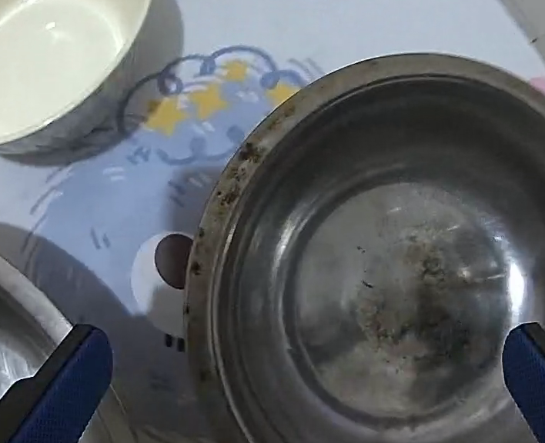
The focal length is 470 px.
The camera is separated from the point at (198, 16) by 8 in.
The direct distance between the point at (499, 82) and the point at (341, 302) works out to 4 in.
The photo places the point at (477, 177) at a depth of 8 in.
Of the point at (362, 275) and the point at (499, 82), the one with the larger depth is the point at (362, 275).
